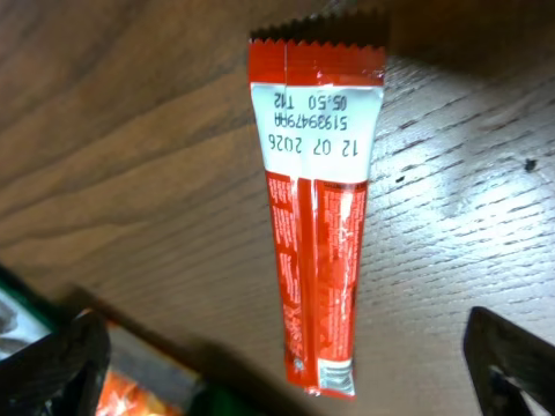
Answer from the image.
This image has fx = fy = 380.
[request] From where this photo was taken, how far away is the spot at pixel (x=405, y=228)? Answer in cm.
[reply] 11.7
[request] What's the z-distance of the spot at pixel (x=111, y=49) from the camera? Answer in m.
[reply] 0.107
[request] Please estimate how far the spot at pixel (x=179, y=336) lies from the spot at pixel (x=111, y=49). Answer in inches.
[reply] 5.6
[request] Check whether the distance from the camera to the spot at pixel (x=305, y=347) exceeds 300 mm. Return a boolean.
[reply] false
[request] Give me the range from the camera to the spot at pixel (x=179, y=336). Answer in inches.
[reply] 7.6
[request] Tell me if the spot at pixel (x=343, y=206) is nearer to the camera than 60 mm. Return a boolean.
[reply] false
